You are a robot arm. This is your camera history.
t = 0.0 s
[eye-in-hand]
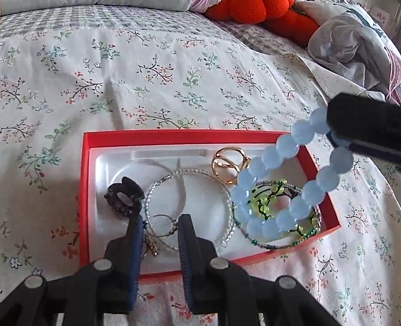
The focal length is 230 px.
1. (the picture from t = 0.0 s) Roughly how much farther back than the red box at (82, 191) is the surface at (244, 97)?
The range offset of the surface at (244, 97) beyond the red box at (82, 191) is 9.6 in.
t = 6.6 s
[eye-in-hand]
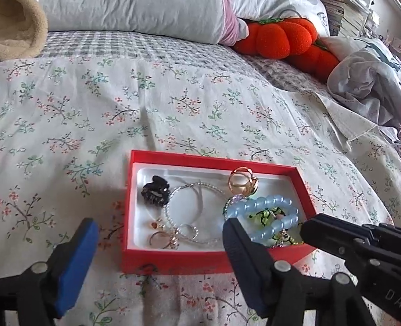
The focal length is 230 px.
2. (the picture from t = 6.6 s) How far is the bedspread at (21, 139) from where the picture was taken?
The range from the camera to the bedspread at (21, 139) is 9.1 in.
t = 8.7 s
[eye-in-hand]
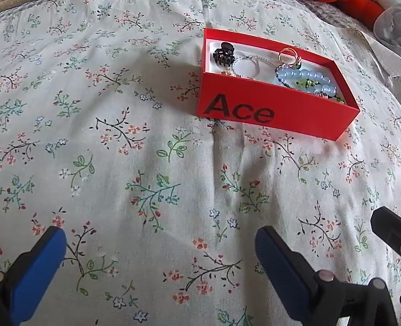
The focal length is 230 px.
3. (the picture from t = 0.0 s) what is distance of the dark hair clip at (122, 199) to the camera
The image puts the dark hair clip at (122, 199) at a depth of 5.0 in.
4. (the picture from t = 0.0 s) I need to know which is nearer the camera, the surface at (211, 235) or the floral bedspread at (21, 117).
In the comparison between the surface at (211, 235) and the floral bedspread at (21, 117), the closer to the camera is the surface at (211, 235).
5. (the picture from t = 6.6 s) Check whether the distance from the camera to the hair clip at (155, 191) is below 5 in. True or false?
false
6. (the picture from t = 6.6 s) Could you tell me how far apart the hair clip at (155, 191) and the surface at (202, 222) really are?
Measured in 3D, the distance from the hair clip at (155, 191) to the surface at (202, 222) is 1.8 in.
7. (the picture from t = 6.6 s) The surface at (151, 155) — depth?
The camera depth at the surface at (151, 155) is 7.6 in.
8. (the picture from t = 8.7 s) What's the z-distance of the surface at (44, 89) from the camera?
The distance between the lens and the surface at (44, 89) is 8.8 in.
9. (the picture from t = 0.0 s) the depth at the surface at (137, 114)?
Measured from the camera, the surface at (137, 114) is 9.5 in away.
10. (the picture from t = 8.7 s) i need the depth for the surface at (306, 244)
The estimated depth of the surface at (306, 244) from the camera is 6.7 in.
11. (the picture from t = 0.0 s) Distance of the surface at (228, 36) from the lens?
The surface at (228, 36) sits 18.5 in from the camera.
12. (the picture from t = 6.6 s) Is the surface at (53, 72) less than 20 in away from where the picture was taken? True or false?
true
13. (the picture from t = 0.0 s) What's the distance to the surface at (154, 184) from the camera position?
The camera is separated from the surface at (154, 184) by 5.7 in.
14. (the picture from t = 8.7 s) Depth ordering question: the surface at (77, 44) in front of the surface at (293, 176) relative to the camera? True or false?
false
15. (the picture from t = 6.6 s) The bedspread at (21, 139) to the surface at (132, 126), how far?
Measured in 3D, the distance from the bedspread at (21, 139) to the surface at (132, 126) is 6.4 in.
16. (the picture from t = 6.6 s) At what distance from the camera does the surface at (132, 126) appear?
In camera coordinates, the surface at (132, 126) has a depth of 12.4 in.
